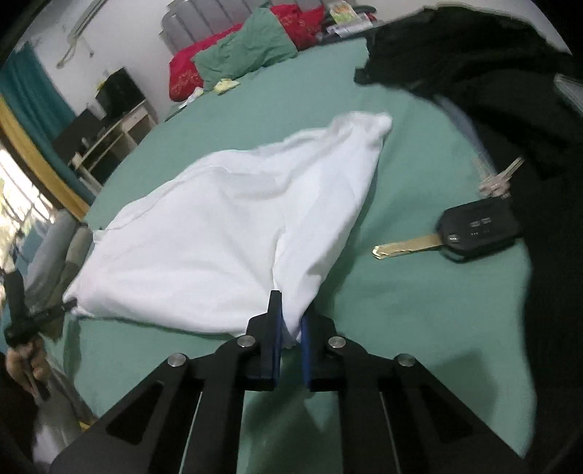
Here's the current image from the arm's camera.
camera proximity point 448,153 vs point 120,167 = Point 448,153
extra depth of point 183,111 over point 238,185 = 74 centimeters
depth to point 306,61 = 60 centimeters
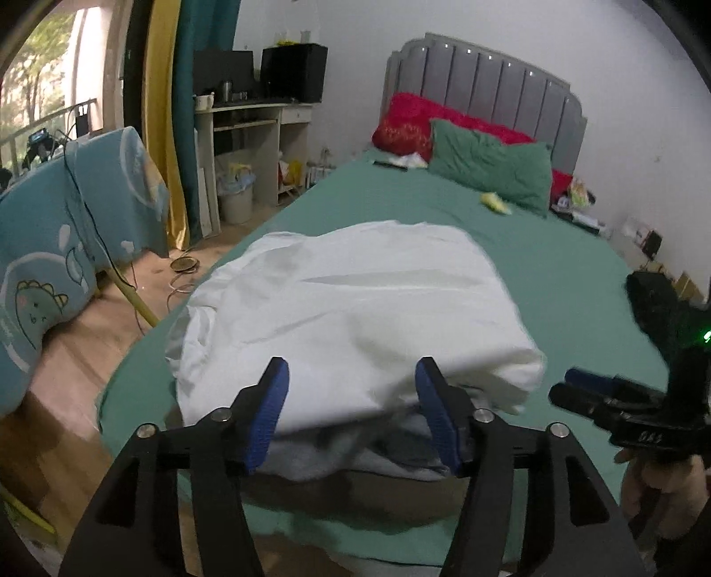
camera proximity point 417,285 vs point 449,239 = Point 417,285
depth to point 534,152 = 96 centimeters
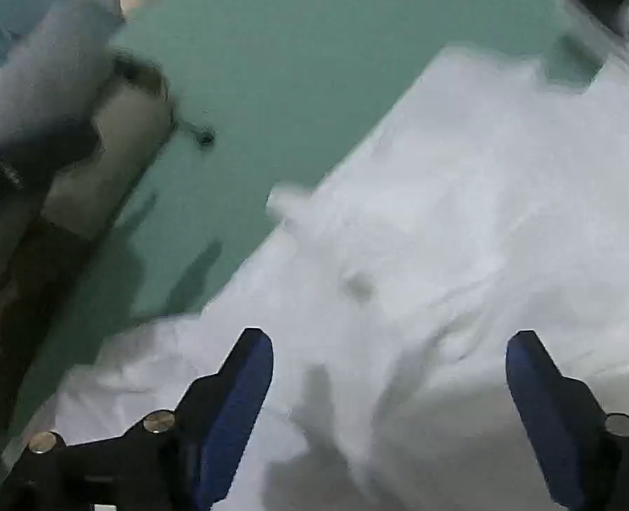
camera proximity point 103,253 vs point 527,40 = Point 527,40
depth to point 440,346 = 15 centimeters
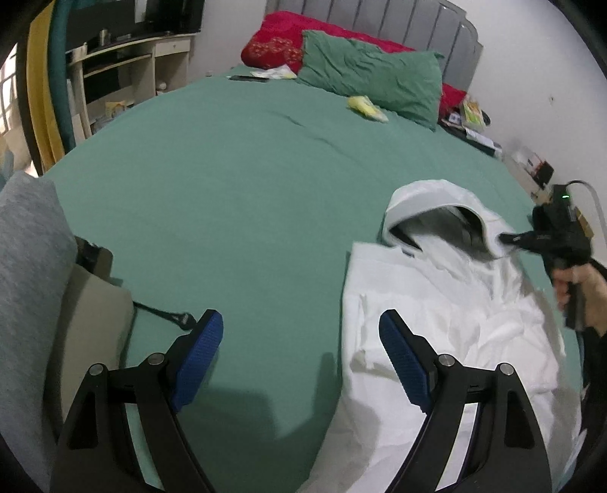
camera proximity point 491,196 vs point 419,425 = Point 419,425
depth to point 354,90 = 75 centimeters
